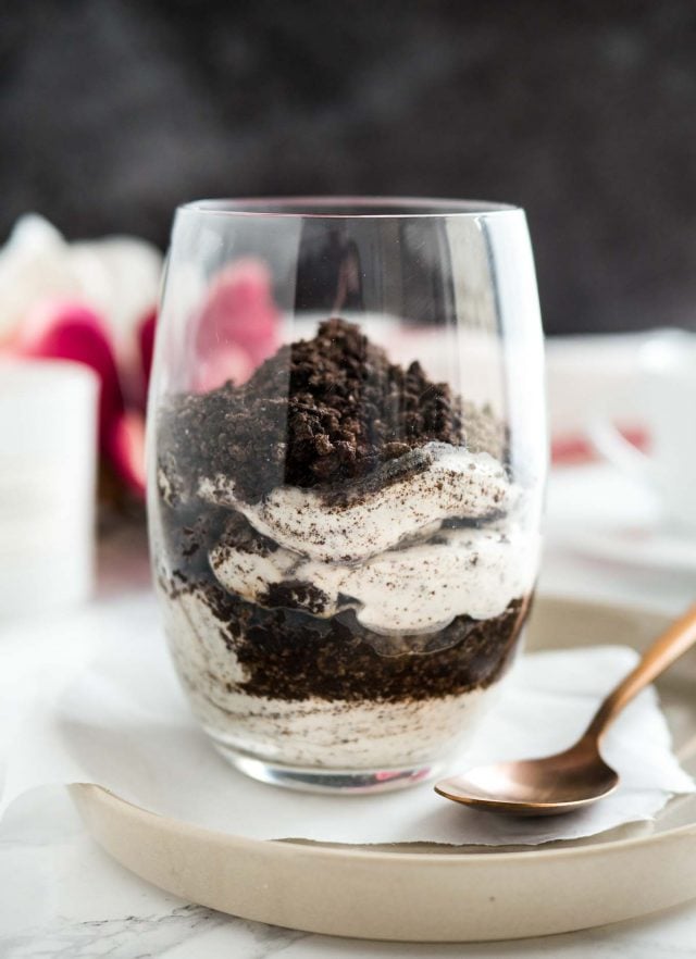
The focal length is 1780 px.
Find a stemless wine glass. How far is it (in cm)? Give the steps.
Location: (344, 476)
Edge pixels: (335, 789), (352, 198)
Size in pixels = √((352 - 335)² + (789 - 198)²) = 591 px
True size ≈ 10.3 cm
Distance from the camera = focal length · true size / size in pixels = 1780 · 10.3 / 591 = 31.0 cm
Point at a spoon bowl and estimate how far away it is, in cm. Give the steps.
Location: (535, 783)
Edge pixels: (437, 792), (618, 776)
Size in pixels = √((618 - 437)² + (792 - 776)²) = 182 px
True size ≈ 3.2 cm
Distance from the camera = focal length · true size / size in pixels = 1780 · 3.2 / 182 = 31.3 cm
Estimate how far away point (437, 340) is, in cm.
32.1
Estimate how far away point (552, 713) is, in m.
0.356
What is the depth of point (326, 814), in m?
0.311
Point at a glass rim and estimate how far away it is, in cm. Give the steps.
Location: (347, 209)
Edge pixels: (177, 209), (520, 209)
Size in pixels = 520 - 177 = 343 px
True size ≈ 6.6 cm
Distance from the camera = focal length · true size / size in pixels = 1780 · 6.6 / 343 = 34.3 cm
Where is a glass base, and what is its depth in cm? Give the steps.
Location: (330, 775)
Edge pixels: (216, 749), (438, 775)
Size in pixels = √((438 - 216)² + (775 - 749)²) = 224 px
True size ≈ 4.0 cm
Distance from the camera = focal length · true size / size in pixels = 1780 · 4.0 / 224 = 31.8 cm
